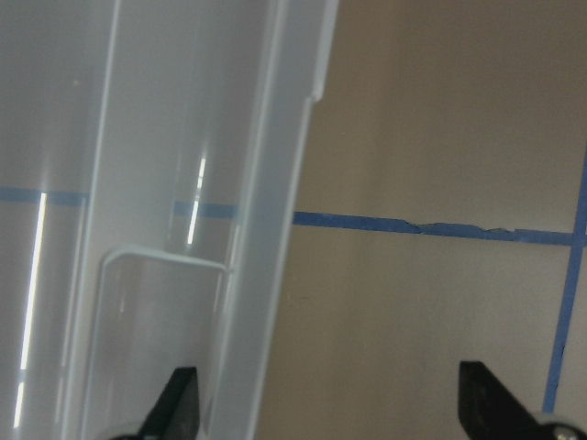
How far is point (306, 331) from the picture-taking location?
323mm

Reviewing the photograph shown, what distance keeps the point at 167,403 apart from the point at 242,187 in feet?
0.66

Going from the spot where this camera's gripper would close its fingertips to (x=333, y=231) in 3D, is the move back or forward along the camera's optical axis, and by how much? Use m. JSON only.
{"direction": "forward", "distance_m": 0.153}

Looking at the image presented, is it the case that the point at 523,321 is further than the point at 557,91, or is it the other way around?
the point at 523,321

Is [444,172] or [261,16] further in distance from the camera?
[444,172]

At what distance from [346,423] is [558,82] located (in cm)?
30.1

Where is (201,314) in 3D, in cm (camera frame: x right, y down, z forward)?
(-6.8, 6.8, 30.8)

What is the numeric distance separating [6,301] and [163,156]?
15.8 centimetres

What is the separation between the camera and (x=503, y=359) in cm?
33.3

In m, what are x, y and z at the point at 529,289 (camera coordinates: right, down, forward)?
(0.180, 0.052, 0.326)

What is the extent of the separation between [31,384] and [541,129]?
42.4 centimetres

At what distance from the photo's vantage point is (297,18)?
29.1 centimetres

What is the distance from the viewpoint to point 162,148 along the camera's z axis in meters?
0.30

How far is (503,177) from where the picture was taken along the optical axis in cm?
31.4

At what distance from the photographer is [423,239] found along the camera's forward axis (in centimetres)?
31.7

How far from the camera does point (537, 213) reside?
0.32 metres

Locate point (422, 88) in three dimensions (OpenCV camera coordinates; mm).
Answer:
(90, -94, 302)

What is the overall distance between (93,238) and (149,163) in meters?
0.07

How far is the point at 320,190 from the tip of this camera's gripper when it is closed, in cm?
16.9

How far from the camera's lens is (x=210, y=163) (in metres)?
0.30

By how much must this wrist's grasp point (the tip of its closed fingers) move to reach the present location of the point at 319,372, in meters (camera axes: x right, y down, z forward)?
(0.007, 0.059, 0.168)

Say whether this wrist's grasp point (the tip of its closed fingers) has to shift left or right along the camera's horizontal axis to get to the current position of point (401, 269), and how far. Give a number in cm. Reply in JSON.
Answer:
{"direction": "right", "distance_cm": 6.8}

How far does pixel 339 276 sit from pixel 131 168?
169 mm

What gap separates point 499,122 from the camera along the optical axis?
0.31 m

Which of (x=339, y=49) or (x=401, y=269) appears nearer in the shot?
(x=339, y=49)
